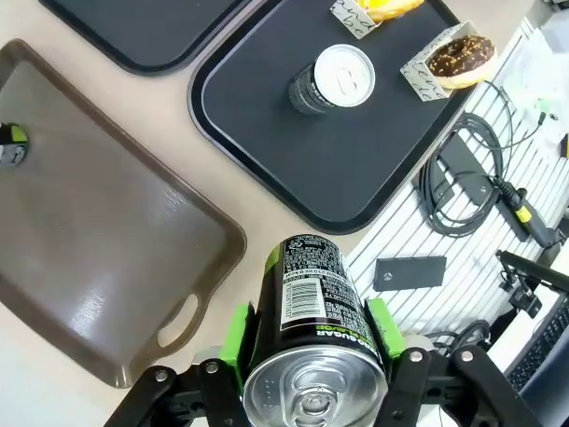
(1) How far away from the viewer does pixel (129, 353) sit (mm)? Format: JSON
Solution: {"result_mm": 390}
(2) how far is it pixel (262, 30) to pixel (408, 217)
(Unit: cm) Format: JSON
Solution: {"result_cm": 40.9}
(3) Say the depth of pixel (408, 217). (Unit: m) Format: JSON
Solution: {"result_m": 0.586}
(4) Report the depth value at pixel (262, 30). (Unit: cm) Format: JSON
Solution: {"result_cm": 33.8}
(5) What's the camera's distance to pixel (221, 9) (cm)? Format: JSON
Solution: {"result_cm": 32.4}
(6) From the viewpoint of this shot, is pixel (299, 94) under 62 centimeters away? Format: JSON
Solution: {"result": true}
